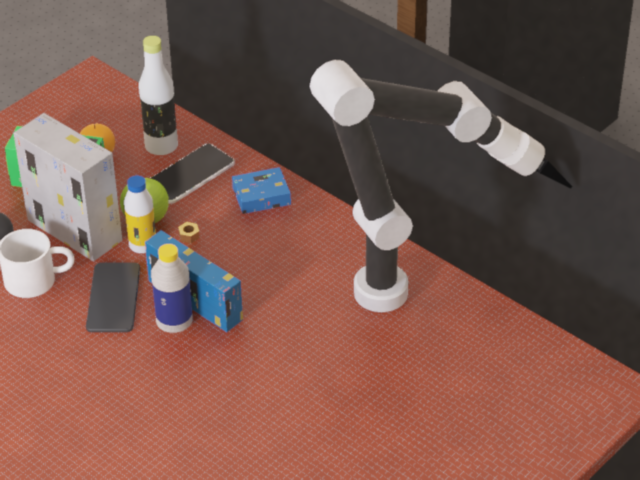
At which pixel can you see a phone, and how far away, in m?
(193, 171), 3.114 m

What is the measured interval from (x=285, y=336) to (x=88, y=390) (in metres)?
0.327

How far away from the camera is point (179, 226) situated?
9.824 ft

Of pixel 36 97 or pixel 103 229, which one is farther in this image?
pixel 36 97

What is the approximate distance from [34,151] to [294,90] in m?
0.644

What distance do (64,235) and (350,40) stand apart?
2.066ft

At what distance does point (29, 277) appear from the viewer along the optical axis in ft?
9.400

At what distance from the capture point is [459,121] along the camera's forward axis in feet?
8.974

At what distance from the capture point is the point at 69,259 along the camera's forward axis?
289.8 cm

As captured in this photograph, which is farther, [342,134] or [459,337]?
[459,337]

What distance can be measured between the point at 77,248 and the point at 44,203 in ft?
0.308

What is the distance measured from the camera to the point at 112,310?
2.858 metres

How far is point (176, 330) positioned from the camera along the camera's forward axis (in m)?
2.829

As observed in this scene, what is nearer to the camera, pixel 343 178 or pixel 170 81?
pixel 170 81

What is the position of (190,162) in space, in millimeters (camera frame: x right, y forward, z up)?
(-231, 3133, 138)

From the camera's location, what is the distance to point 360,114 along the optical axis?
8.393 feet

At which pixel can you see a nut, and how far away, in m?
[186, 234], 2.979 m

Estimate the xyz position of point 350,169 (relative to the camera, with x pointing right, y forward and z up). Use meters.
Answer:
(0.046, 2.669, 0.107)

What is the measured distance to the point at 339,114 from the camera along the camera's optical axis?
8.326ft
